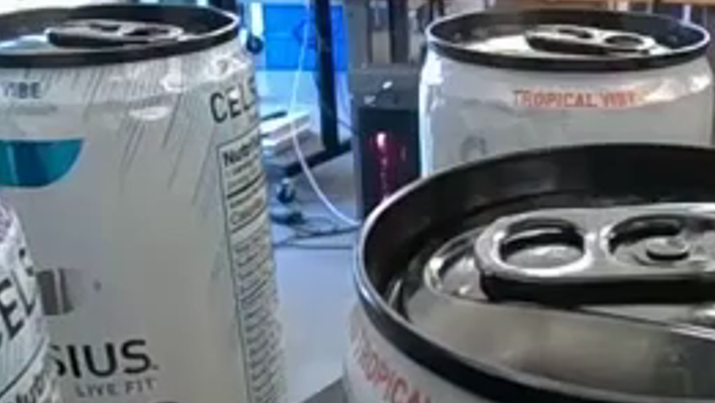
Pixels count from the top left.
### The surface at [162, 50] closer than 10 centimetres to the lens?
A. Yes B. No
B

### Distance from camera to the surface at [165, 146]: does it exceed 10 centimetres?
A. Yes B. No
A

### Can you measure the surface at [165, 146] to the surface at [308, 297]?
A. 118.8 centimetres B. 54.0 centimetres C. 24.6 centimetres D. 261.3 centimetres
D

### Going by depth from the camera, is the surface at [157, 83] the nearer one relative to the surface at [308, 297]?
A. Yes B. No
A

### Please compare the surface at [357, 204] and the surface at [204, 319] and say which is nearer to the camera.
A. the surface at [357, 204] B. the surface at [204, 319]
B

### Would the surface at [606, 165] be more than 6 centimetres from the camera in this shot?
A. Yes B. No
A

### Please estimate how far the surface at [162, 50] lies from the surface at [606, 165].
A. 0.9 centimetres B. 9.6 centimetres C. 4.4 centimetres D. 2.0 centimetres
B

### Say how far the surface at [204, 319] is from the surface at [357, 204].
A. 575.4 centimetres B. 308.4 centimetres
B

